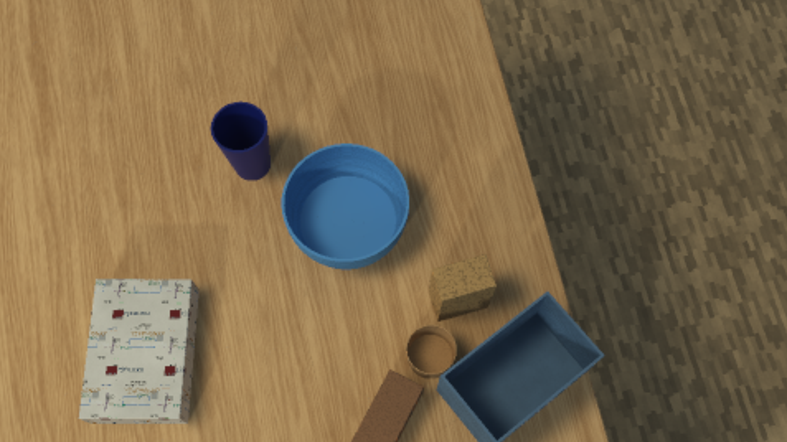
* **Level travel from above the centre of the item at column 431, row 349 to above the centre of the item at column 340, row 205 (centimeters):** 20.7
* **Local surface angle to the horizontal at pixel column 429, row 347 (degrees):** 0
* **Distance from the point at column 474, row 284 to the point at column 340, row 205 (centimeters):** 23.0
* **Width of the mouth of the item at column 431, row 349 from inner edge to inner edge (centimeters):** 5.8
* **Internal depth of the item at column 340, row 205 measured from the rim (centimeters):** 6.3
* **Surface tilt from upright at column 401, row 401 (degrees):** 89
